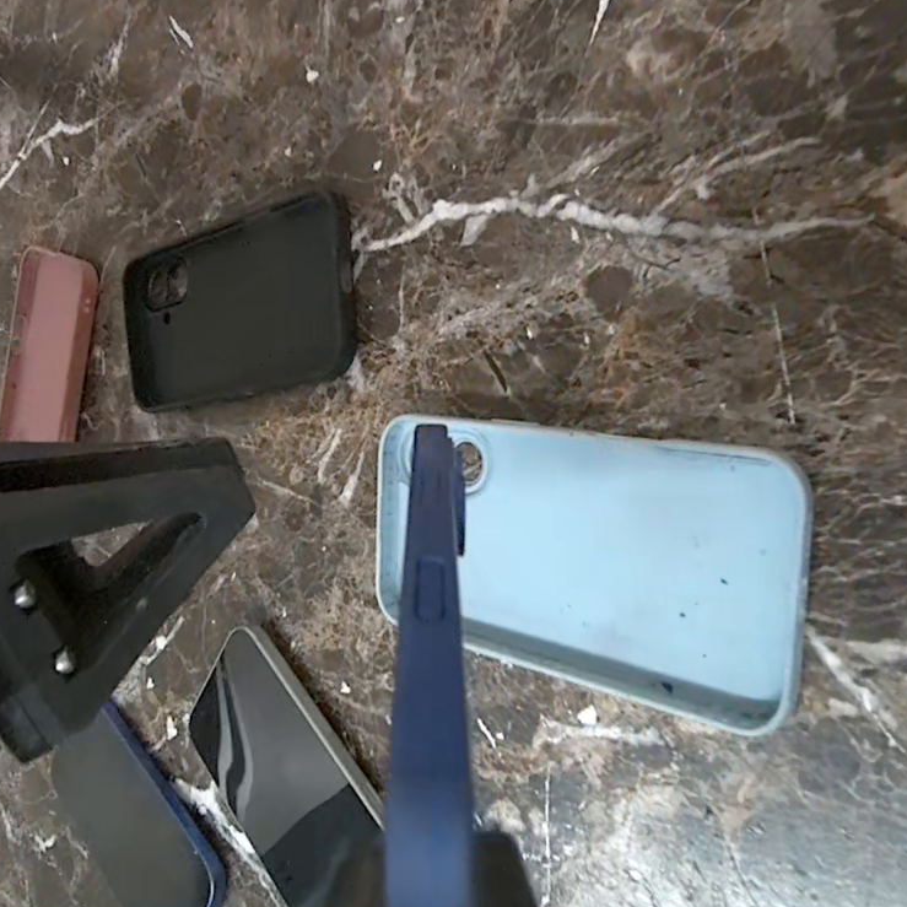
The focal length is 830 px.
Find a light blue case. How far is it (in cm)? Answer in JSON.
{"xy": [632, 579], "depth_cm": 25.5}
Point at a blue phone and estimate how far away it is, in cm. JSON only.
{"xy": [150, 851], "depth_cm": 40.4}
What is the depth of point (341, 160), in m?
0.34
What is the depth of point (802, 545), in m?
0.22
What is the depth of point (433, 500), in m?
0.14
